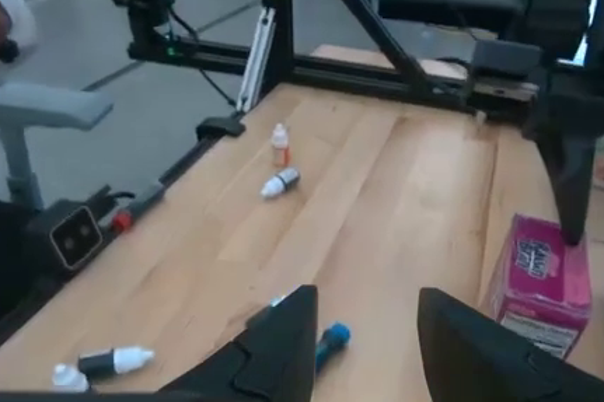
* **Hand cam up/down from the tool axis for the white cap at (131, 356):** down
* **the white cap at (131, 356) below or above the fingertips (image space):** below
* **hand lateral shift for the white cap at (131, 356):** 0.153m left
